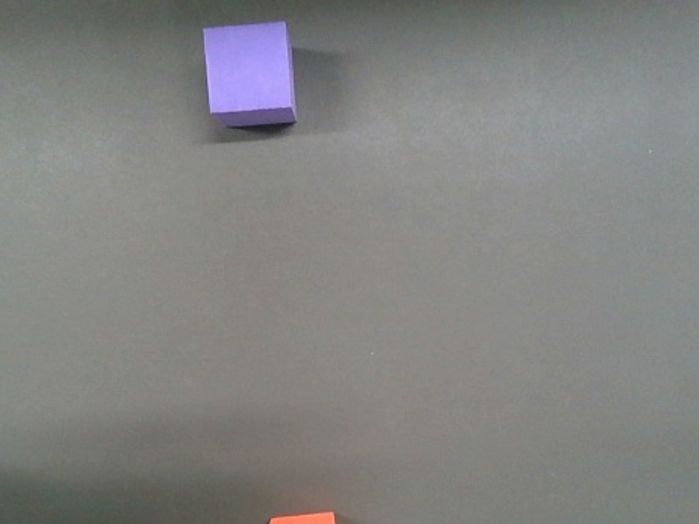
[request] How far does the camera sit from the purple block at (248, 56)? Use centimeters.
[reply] 43.0 cm
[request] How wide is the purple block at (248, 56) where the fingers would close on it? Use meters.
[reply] 0.063 m
